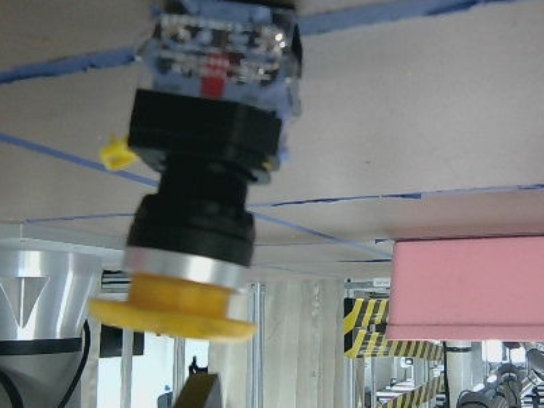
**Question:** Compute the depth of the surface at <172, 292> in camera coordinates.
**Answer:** 14 centimetres or so.

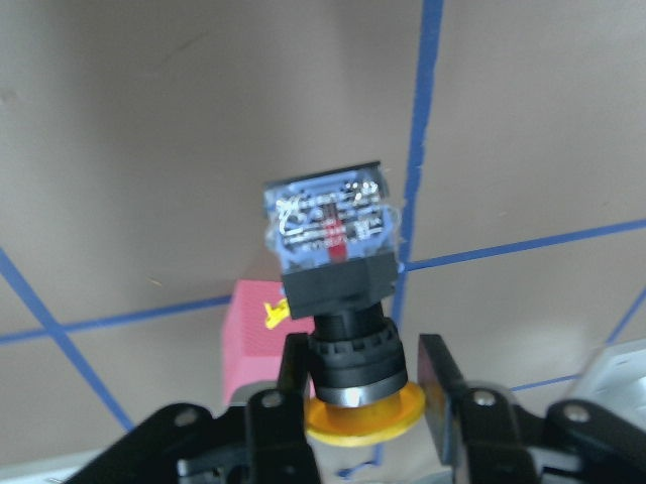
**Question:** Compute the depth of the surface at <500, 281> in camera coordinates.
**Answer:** 43 centimetres or so.

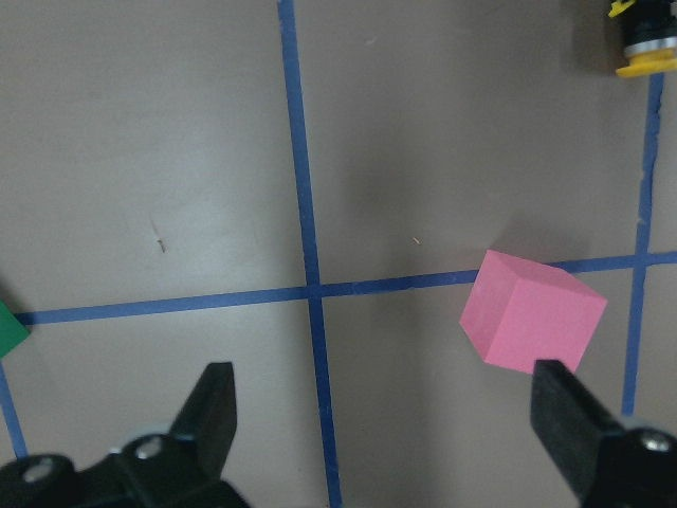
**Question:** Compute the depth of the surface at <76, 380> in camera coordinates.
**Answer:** 37 centimetres or so.

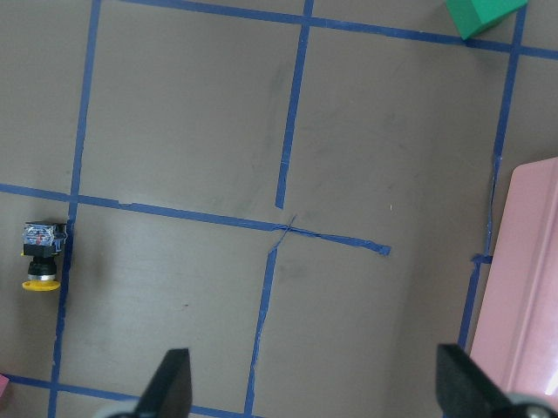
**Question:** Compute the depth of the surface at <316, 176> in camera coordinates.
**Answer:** 47 centimetres or so.

